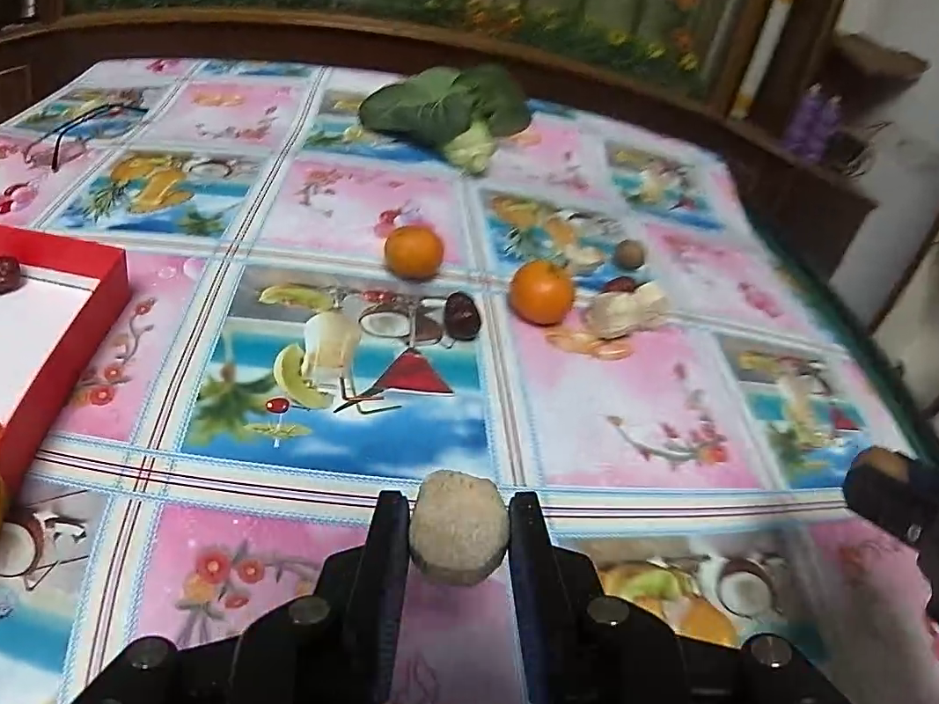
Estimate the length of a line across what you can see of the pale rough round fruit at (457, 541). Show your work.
Physical size ≈ 2.5 cm
Opposite edges: (449, 583), (470, 475)
Size in the image = √((470 − 449)² + (583 − 475)²) = 110 px
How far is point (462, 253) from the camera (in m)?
0.330
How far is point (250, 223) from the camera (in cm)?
30.7
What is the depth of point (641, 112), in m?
1.222
